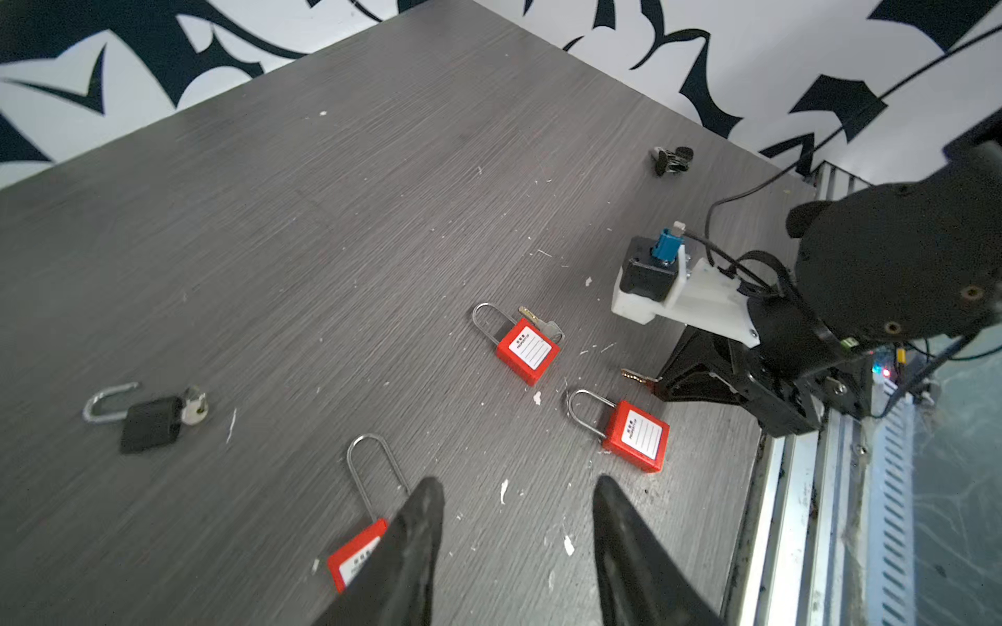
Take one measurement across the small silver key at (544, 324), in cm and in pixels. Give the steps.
Real size ≈ 4.2 cm
Edge pixels: (529, 310), (561, 339)
Apparent size = √((561 - 529)² + (339 - 310)²) = 43 px
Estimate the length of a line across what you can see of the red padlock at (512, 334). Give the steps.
Real size ≈ 4.2 cm
Edge pixels: (496, 355), (526, 319)
Apparent size = √((526 - 496)² + (355 - 319)²) = 47 px
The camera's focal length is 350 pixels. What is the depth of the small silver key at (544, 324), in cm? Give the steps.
Distance = focal length × real size / apparent size = 350 × 4.2 / 43 = 34.2 cm
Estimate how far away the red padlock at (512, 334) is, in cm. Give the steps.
Distance = focal length × real size / apparent size = 350 × 4.2 / 47 = 31.3 cm
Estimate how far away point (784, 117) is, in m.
0.56
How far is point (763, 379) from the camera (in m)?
0.22
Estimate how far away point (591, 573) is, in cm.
26.0
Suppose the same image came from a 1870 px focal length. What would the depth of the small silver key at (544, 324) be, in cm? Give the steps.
Distance = focal length × real size / apparent size = 1870 × 4.2 / 43 = 182.7 cm
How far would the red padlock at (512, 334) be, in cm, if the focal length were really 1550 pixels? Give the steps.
Distance = focal length × real size / apparent size = 1550 × 4.2 / 47 = 138.5 cm
